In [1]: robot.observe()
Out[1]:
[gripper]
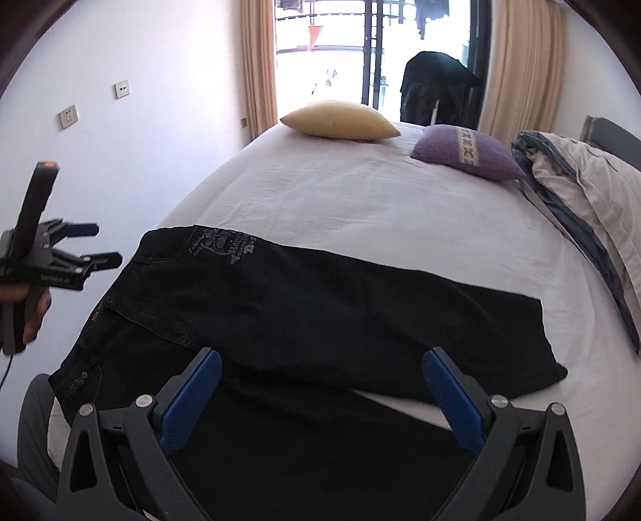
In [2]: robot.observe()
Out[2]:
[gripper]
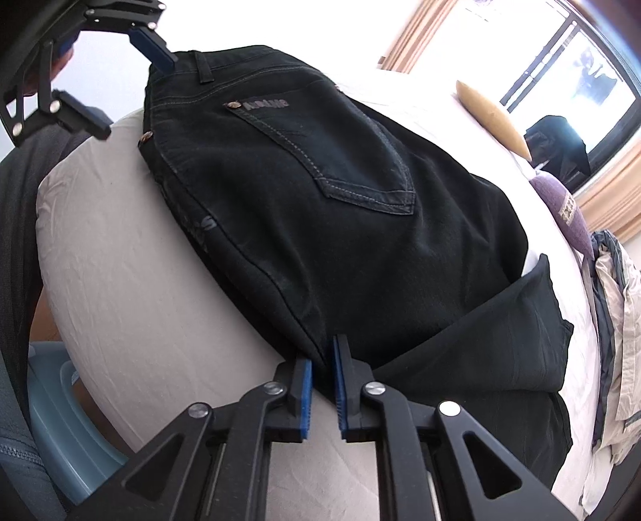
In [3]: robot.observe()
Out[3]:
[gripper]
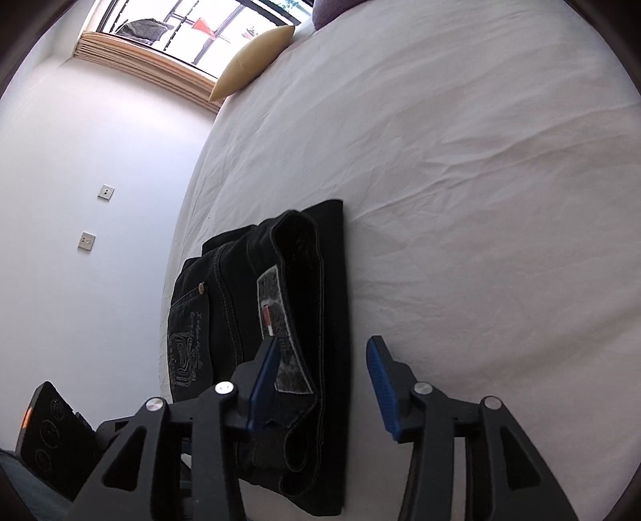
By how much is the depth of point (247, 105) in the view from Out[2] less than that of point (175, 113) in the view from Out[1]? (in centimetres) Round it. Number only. 89
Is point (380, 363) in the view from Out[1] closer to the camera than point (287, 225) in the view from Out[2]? no
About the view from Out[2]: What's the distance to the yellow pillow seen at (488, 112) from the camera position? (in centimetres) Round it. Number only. 61
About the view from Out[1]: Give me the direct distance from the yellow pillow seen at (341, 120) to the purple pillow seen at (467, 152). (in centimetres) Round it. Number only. 46
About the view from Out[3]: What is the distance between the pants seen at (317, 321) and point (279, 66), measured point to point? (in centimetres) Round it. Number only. 79
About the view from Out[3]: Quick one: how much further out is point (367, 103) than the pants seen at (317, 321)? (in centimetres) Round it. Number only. 6
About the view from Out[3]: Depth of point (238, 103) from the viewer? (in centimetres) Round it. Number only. 67
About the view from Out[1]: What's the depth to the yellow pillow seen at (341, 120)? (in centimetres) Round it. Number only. 75
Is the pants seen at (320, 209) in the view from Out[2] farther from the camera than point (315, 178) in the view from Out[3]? no
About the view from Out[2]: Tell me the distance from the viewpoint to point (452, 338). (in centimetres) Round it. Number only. 14
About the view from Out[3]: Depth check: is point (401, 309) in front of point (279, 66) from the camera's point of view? yes
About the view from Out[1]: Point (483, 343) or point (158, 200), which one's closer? point (483, 343)
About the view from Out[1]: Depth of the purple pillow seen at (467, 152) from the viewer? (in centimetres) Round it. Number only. 67
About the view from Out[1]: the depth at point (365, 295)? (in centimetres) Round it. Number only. 31
